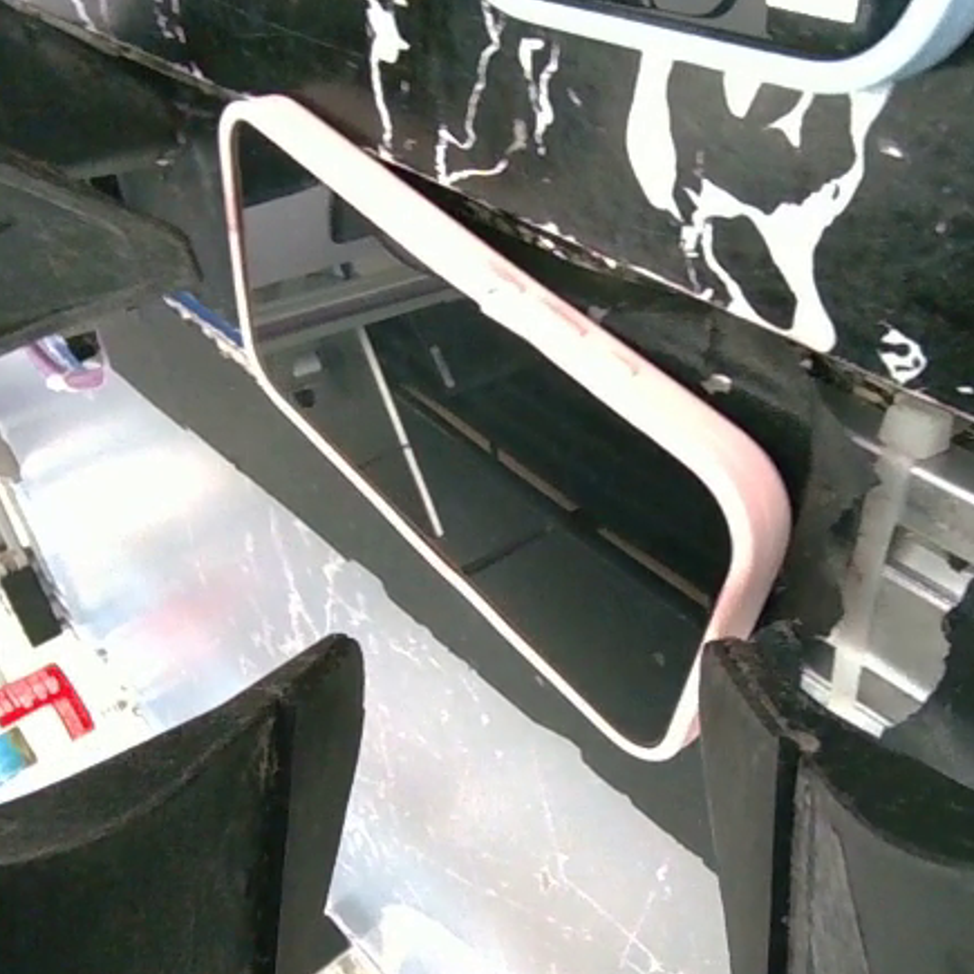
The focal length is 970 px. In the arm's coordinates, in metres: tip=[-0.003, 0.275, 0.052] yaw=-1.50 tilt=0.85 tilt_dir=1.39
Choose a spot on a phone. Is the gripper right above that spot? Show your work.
Phone: at (585, 498)
Spot straight below the gripper: (651, 576)
Gap right in the picture ≈ -0.017 m
Gap up in the picture ≈ 0.007 m
Picture right, in the arm's axes = (cos(yaw), sin(yaw)) = (cos(-1.50), sin(-1.50)) = (0.071, -0.997)
Picture up, in the arm's axes = (-sin(yaw), cos(yaw)) = (0.997, 0.071)
Move = gap right · picture right + gap up · picture up = -0.017 · (0.071, -0.997) + 0.007 · (0.997, 0.071) = (0.006, 0.017) m
Goal = tip + move = (-0.003, 0.275) + (0.006, 0.017) = (0.003, 0.292) m
Length of the move = √(0.006² + 0.017²) = 0.018 m
Lined up (within 0.02 m)? 0.018 < 0.02, so yes
